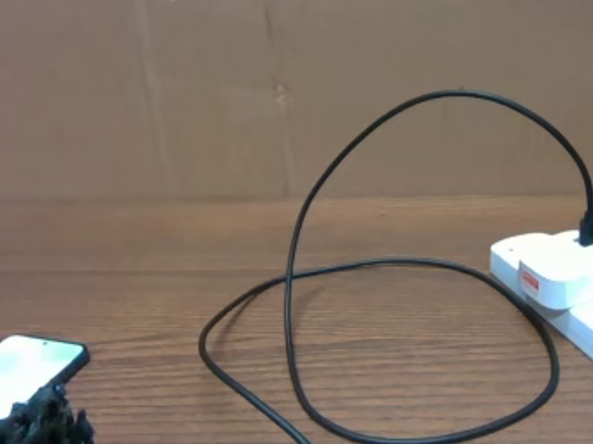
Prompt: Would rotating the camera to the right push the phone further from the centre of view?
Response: yes

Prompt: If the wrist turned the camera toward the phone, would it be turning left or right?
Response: left

